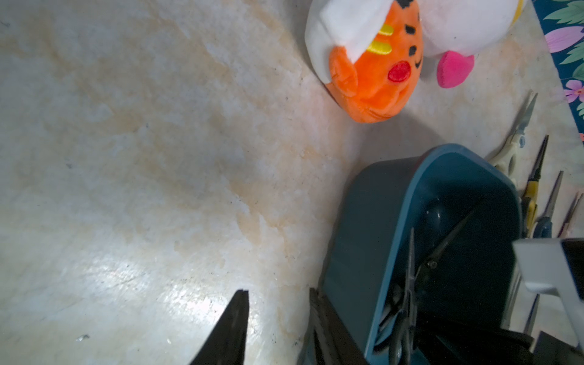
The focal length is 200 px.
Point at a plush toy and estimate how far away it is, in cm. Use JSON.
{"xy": [363, 36], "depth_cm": 11.1}
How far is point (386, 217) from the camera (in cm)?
13.0
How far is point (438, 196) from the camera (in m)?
0.217
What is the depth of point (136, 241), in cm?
12.4
